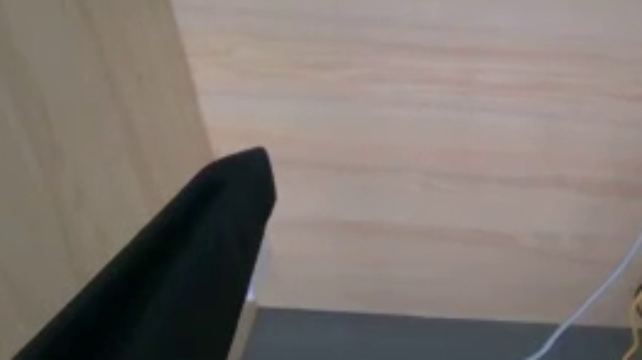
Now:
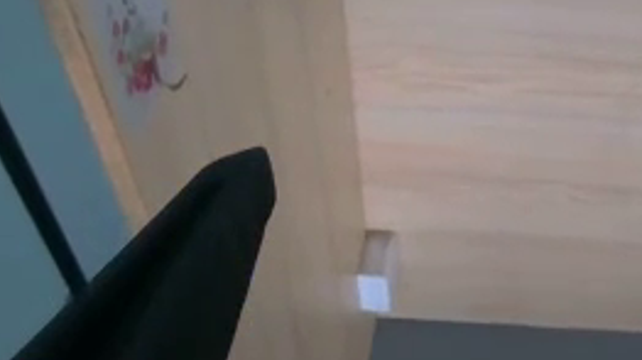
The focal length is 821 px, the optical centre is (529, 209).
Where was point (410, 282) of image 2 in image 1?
[280, 272]
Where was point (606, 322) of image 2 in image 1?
[483, 311]
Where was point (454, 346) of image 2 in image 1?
[331, 334]
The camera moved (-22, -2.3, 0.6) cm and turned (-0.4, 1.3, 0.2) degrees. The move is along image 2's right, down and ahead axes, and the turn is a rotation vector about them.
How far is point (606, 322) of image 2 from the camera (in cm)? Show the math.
Same point in image 1: (483, 311)
Lens distortion: small
With the camera's turn undone = (483, 311) rotated by (0.4, -1.3, -0.2) degrees = (465, 306)
Parallax in x = 465 − 606 = -141 px
Pixels from centre = 465 − 529 = -64 px
Depth = (focal length × move right − pixels from centre × move ahead) / parallax = (821 × (-22) − (-64) × 0.6) / (-141) = (-18062 − (-38.4)) / (-141) = -18023.6 / (-141) = 127.8 cm
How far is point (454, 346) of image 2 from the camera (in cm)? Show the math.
Same point in image 1: (331, 334)
Lens distortion: small
With the camera's turn undone = (331, 334) rotated by (0.4, -1.3, -0.2) degrees = (312, 330)
Parallax in x = 312 − 454 = -142 px
Pixels from centre = 312 − 529 = -217 px
Depth = (focal length × move right − pixels from centre × move ahead) / parallax = (821 × (-22) − (-217) × 0.6) / (-142) = (-18062 − (-130.2)) / (-142) = -17931.8 / (-142) = 126.3 cm
